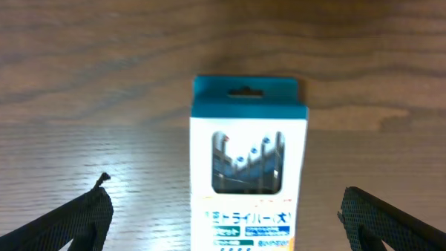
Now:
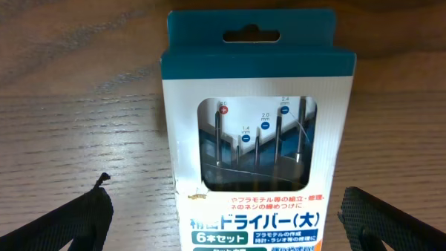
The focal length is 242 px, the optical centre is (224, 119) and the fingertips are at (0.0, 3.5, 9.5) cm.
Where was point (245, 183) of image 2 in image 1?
[239, 189]
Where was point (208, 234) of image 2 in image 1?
[213, 227]
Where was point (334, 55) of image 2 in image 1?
[294, 107]
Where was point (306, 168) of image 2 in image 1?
[280, 179]
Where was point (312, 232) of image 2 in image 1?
[286, 228]
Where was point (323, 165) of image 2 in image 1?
[291, 178]
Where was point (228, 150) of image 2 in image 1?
[229, 166]
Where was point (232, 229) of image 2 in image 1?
[230, 223]
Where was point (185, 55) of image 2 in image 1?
[206, 104]
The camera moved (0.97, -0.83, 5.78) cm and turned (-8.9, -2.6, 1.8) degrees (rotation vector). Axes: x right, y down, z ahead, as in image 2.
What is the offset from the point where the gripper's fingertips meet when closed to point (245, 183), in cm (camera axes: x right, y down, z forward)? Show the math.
In image 1: (239, 189)
Lens distortion: small
With the camera's turn undone = (239, 189) rotated by (8.9, 2.6, -1.8) degrees = (251, 149)
Parallax in y = 149 - 183 = -34 px
Pixels from centre = 149 - 119 = 30 px
Depth = (focal length · move down - pixels from centre · move ahead) / parallax = (242 · (-0.83) - 30 · 5.78) / (-34) = (-200.86 - 173.4) / (-34) = -374.26 / (-34) = 11.0 cm
Right of the camera = (x - centre x) · depth / focal length = (245 - 224) · 11.0 / 242 = 1.0 cm
Down from the camera = (y - centre y) · depth / focal length = (183 - 119) · 11.0 / 242 = 2.9 cm
From the fingertips = (right, down, depth) - fingertips = (1.0, 2.9, 11.0) - (0.0, 3.5, 9.5) = (1.0, -0.6, 1.5) cm
Between the fingers? no
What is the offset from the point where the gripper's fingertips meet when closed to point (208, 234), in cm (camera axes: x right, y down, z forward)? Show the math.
In image 1: (213, 227)
Lens distortion: small
With the camera's turn undone = (213, 227) rotated by (8.9, 2.6, -1.8) degrees = (227, 185)
Parallax in y = 185 - 234 = -49 px
Pixels from centre = 185 - 119 = 66 px
Depth = (focal length · move down - pixels from centre · move ahead) / parallax = (242 · (-0.83) - 66 · 5.78) / (-49) = (-200.86 - 381.48) / (-49) = -582.34 / (-49) = 11.9 cm
Right of the camera = (x - centre x) · depth / focal length = (208 - 224) · 11.9 / 242 = -0.8 cm
Down from the camera = (y - centre y) · depth / focal length = (234 - 119) · 11.9 / 242 = 5.7 cm
From the fingertips = (right, down, depth) - fingertips = (-0.8, 5.7, 11.9) - (0.0, 3.5, 9.5) = (-0.8, 2.2, 2.4) cm
Between the fingers? no
